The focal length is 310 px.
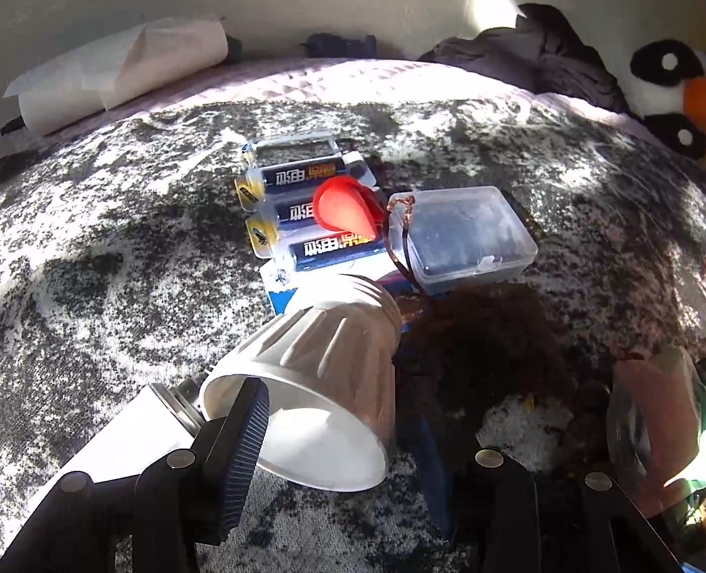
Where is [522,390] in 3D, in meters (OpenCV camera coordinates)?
(0.074, 0.046, 0.143)

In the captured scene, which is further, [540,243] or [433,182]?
[433,182]

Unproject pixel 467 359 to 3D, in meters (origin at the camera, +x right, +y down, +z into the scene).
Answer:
(0.050, 0.032, 0.152)

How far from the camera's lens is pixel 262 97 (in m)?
0.287

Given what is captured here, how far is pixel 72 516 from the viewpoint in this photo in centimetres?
4.8

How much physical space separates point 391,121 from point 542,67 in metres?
0.336

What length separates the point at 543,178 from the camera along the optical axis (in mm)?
248

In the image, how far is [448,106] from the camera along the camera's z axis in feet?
1.000

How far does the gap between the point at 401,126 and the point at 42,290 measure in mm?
273

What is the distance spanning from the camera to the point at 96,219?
0.179 metres

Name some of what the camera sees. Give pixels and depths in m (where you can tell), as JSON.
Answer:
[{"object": "bed", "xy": [87, 228], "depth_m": 0.173}, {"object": "white ribbed cup-shaped container", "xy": [320, 375], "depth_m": 0.091}, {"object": "penguin plush toy", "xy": [674, 96]}, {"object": "clear plastic box", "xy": [461, 243]}, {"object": "brown cord", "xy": [403, 238]}]

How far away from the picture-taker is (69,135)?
24.9 cm

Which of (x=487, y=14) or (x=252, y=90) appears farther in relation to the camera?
(x=487, y=14)

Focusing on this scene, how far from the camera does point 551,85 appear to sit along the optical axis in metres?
0.406

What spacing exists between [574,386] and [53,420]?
23.2cm

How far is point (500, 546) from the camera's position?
0.165 feet

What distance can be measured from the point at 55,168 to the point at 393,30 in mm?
476

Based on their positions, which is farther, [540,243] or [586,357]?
[540,243]
